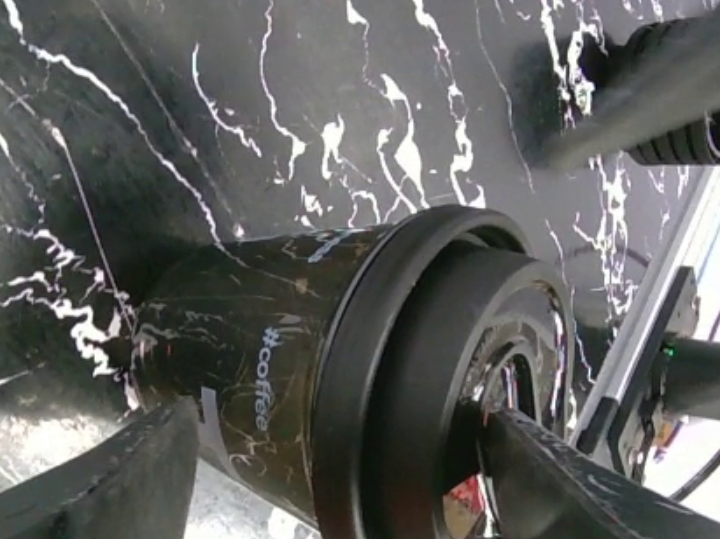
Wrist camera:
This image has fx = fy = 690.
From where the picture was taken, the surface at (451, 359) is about 5.0 inches away.
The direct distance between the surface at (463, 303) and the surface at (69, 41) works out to 5.0 inches.
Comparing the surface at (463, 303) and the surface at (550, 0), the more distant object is the surface at (550, 0).
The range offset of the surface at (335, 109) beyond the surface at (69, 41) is 3.1 inches.
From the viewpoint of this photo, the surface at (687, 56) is 6.4 inches away.
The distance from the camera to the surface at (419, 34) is 11.7 inches.
